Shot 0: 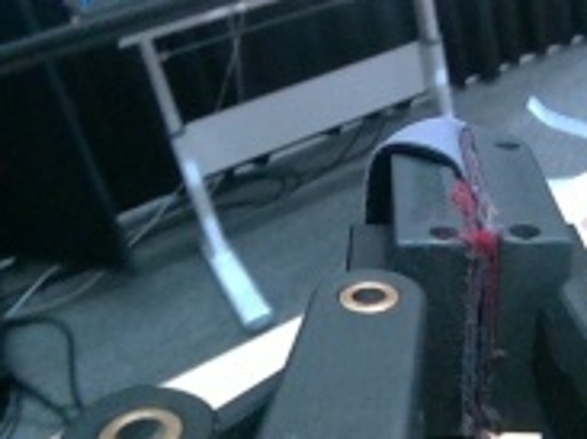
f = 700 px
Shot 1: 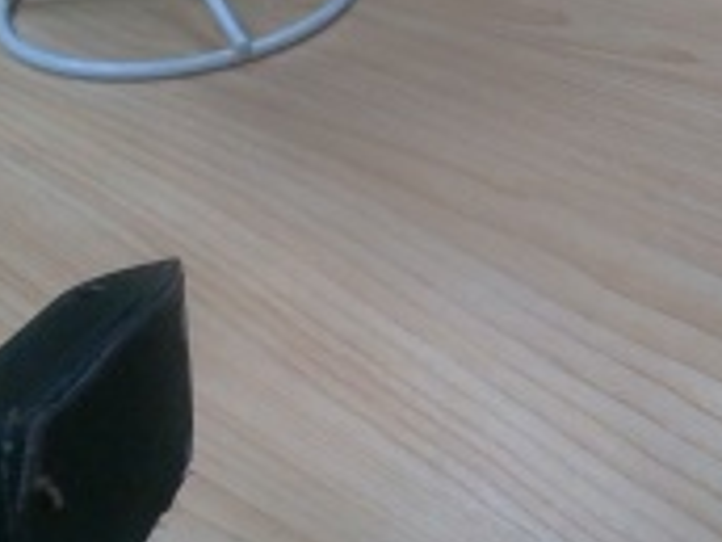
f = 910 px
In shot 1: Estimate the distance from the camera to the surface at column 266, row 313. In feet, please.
That's 0.7 feet.
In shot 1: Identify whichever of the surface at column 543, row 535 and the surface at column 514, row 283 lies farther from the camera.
The surface at column 514, row 283 lies farther out.
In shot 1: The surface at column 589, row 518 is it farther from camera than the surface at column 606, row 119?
No.
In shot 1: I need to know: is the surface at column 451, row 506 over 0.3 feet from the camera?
Yes.
